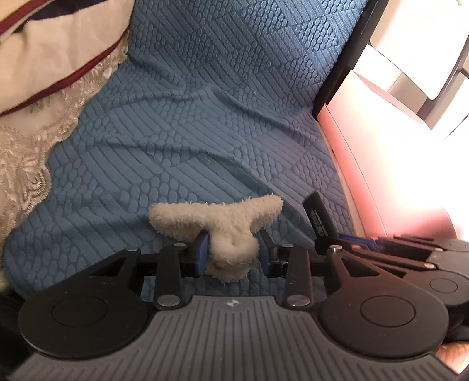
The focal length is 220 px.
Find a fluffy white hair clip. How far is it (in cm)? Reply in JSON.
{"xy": [230, 225], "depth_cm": 14.0}
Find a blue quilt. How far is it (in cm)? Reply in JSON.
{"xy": [204, 115], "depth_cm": 28.6}
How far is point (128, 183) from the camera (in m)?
0.20
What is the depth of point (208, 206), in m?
0.15
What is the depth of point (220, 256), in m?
0.13
